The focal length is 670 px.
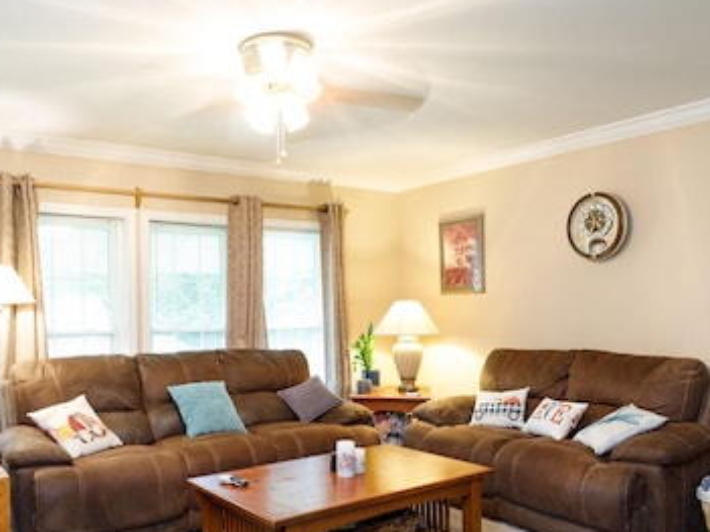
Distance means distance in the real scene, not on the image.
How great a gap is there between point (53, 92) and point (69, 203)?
1.15 metres

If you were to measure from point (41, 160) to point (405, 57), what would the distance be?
2659 mm

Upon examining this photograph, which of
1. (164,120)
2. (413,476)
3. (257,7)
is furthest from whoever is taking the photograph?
(164,120)

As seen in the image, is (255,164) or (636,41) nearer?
(636,41)

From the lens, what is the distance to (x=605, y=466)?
350 centimetres

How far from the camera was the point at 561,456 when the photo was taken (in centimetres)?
368

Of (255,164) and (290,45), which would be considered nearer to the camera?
(290,45)

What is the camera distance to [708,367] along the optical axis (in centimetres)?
415

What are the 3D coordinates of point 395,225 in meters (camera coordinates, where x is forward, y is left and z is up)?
(6.42, -0.37, 0.37)

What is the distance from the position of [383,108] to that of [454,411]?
2.11 metres

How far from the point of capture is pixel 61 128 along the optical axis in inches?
167

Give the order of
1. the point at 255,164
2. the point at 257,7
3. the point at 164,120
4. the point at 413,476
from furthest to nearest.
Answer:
the point at 255,164 > the point at 164,120 > the point at 413,476 > the point at 257,7

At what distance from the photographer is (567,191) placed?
499 centimetres

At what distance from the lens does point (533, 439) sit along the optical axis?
402 cm

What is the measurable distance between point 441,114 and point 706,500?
8.34 feet

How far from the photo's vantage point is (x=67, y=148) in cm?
455

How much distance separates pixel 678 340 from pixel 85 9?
379cm

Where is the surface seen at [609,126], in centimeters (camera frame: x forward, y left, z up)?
(466, -166, 91)

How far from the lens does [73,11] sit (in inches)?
104

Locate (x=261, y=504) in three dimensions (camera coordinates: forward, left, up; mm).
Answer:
(2743, 395, -1012)

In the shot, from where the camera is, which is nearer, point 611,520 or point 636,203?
point 611,520

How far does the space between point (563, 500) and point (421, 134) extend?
2.49 meters

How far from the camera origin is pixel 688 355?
4267 millimetres
